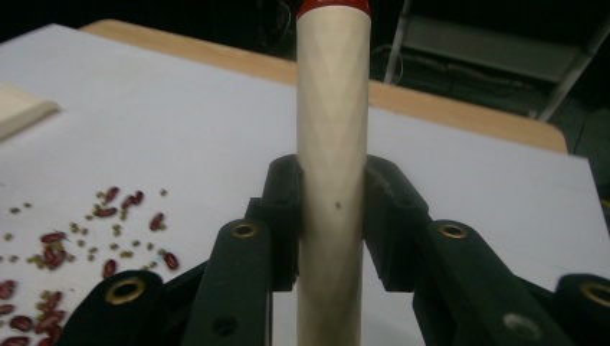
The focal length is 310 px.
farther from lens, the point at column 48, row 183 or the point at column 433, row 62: The point at column 433, row 62.
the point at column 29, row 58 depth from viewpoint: 44.6 centimetres.
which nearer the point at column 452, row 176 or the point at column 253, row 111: The point at column 452, row 176.
